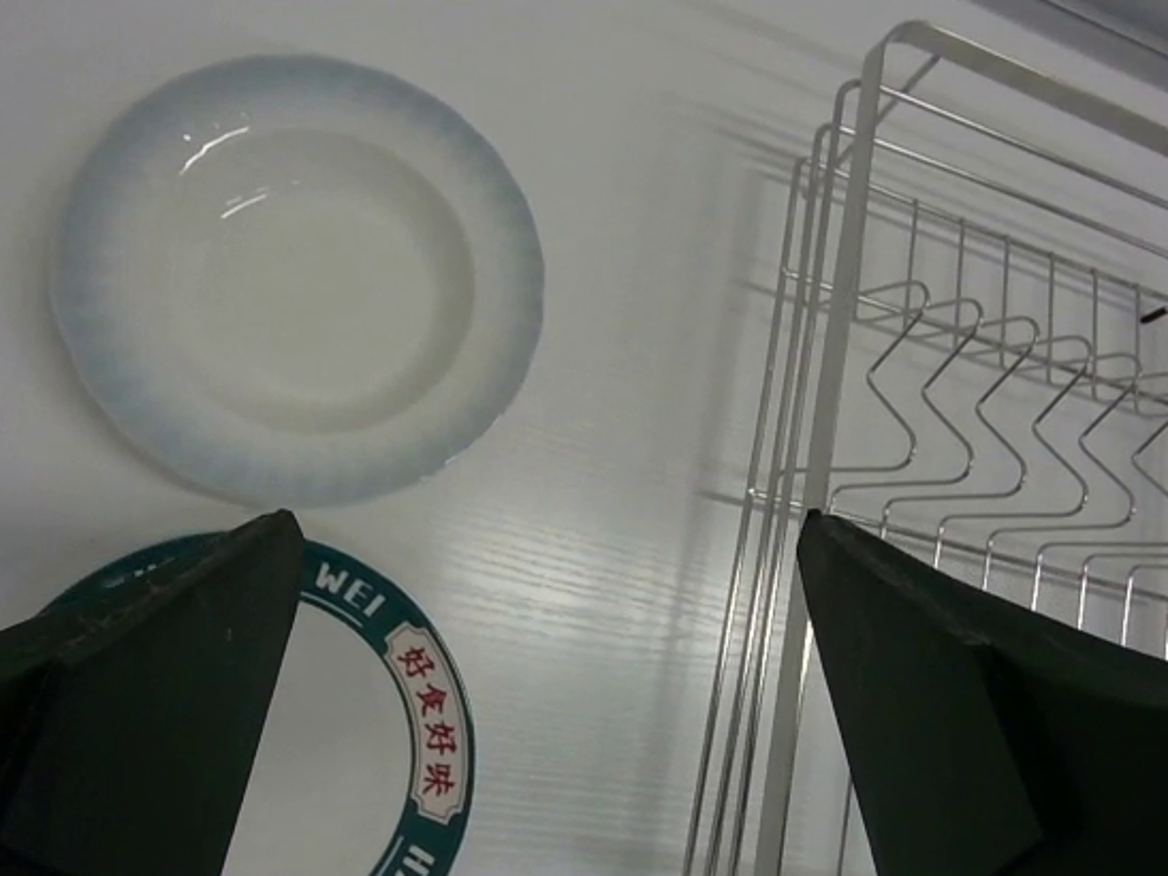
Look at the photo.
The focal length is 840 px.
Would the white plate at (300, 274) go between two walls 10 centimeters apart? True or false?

false

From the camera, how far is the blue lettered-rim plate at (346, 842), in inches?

12.3 inches from the camera.

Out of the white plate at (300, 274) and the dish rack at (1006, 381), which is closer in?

The white plate is nearer.

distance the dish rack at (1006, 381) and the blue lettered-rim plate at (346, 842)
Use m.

Estimated: 0.392 meters.

